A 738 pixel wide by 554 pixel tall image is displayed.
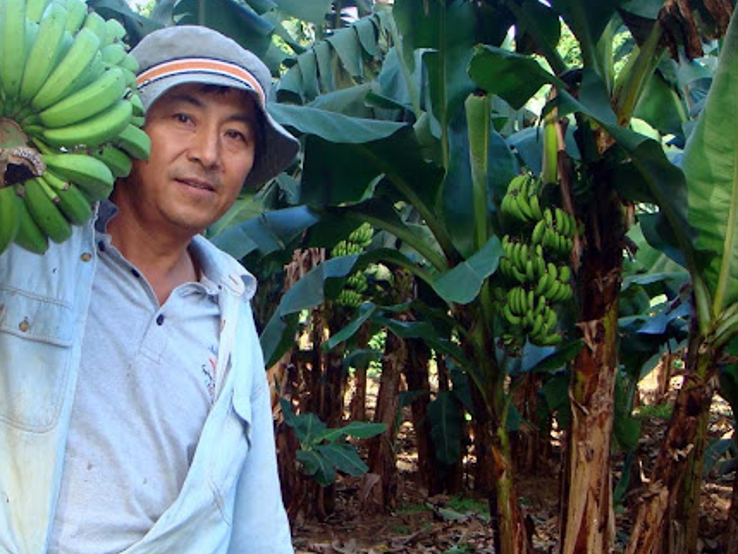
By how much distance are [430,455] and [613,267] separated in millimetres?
4339

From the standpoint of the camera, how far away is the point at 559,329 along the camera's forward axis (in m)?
5.34

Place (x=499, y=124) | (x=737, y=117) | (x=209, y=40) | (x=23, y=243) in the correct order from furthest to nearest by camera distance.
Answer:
(x=499, y=124) > (x=737, y=117) > (x=209, y=40) > (x=23, y=243)

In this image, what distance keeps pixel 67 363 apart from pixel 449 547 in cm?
550

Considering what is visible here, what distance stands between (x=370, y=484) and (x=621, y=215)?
3.73 meters

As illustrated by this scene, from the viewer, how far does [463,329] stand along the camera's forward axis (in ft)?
14.9

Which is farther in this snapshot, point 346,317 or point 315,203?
point 346,317

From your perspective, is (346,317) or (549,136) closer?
(549,136)

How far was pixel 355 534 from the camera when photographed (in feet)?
22.9

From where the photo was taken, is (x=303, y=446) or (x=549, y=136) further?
(x=303, y=446)

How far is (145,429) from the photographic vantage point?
1.62m

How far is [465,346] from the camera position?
472 cm

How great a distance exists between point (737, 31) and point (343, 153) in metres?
1.47

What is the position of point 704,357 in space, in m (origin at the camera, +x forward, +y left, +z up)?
(4.15, -1.31, -0.32)

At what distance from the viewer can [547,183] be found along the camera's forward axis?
4241 mm

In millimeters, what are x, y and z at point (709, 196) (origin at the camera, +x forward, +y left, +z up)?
(3877, -1238, 290)

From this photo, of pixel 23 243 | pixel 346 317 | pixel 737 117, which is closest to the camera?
pixel 23 243

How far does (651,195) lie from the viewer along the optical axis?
161 inches

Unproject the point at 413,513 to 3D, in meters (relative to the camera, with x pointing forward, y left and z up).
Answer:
(7.58, -0.33, -1.76)

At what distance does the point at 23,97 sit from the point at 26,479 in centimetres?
56

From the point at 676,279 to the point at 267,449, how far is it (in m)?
4.44

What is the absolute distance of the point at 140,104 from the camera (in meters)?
1.52

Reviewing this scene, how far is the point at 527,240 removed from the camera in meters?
4.31
